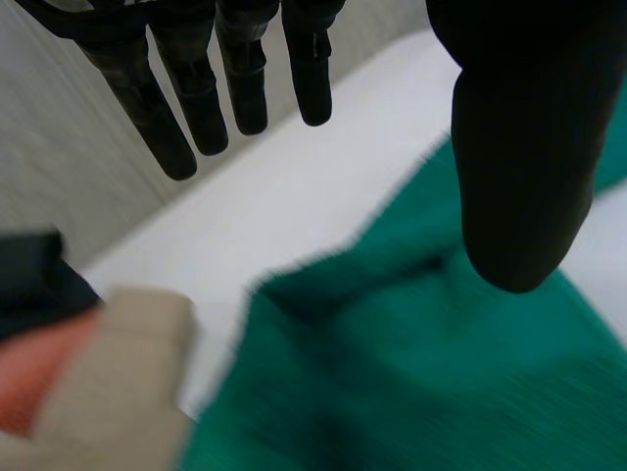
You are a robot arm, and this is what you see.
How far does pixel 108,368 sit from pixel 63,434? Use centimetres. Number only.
4.5
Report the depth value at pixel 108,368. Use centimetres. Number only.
26.4
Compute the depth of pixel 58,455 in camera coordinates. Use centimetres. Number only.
22.0
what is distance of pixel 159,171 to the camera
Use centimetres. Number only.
60.7
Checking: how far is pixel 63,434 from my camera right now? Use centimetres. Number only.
23.1
